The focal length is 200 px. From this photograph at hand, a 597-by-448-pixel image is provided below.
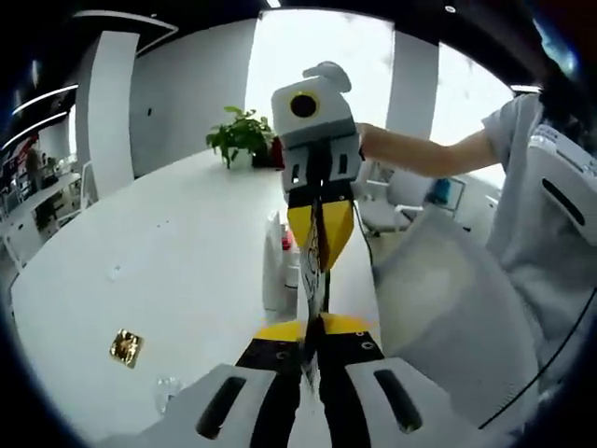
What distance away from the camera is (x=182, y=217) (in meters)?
0.547

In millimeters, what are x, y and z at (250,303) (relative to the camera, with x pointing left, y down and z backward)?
(95, 144, -328)

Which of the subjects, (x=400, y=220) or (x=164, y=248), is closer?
(x=164, y=248)

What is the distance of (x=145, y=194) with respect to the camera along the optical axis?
2.178 ft

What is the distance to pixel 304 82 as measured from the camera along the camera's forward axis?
14.2 centimetres

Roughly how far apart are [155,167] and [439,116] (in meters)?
4.344

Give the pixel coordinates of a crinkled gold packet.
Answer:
(126, 347)

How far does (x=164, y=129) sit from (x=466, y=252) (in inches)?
136.26

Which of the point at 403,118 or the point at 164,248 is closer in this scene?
the point at 164,248

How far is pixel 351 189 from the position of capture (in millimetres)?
147

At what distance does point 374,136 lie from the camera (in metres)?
0.261

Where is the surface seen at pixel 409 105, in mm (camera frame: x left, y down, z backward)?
(-1323, -1482, -1873)

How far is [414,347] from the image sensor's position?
0.231 m

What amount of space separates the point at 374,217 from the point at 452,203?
1.581 m

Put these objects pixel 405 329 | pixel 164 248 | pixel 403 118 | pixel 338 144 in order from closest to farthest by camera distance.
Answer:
pixel 338 144 → pixel 405 329 → pixel 164 248 → pixel 403 118

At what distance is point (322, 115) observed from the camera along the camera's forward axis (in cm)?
16.0

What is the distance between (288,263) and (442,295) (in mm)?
259

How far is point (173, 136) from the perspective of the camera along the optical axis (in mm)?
2306
